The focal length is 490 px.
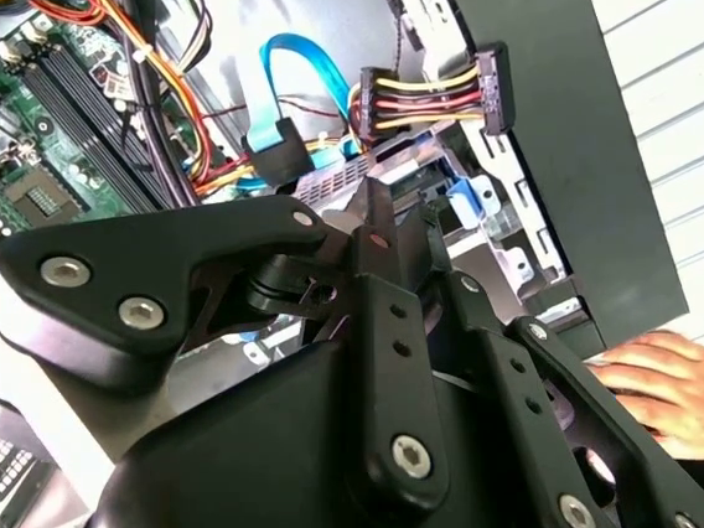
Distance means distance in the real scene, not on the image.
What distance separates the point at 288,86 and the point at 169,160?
3.93 inches

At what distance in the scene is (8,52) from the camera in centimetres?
27.1

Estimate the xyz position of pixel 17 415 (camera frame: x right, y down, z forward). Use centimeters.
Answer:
(-5.4, 2.4, 7.9)

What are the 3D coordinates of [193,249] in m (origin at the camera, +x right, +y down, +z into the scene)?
(-0.028, -0.003, 0.086)

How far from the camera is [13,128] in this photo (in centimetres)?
30.8

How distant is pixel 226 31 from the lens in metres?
0.300

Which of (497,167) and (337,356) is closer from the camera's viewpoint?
(337,356)

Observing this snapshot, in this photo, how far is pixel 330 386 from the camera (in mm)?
78

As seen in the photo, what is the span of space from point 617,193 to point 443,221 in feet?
0.207

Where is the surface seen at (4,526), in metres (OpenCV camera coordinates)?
(-0.221, 0.167, 0.316)

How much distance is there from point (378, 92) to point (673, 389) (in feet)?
1.200

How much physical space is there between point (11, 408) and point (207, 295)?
0.118 ft

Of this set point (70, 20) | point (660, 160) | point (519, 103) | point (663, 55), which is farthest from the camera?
point (660, 160)

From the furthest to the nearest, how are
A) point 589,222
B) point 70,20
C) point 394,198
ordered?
point 70,20, point 394,198, point 589,222

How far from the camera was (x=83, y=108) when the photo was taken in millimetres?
300

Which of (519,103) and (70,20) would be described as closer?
(519,103)

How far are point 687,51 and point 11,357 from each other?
0.386 metres

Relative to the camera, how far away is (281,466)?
6.3cm

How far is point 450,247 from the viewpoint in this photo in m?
0.201

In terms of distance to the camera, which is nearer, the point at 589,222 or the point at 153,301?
the point at 153,301

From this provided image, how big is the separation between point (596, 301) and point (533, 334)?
3.62 inches

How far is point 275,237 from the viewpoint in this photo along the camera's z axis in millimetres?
101

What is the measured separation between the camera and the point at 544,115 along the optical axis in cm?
15.6
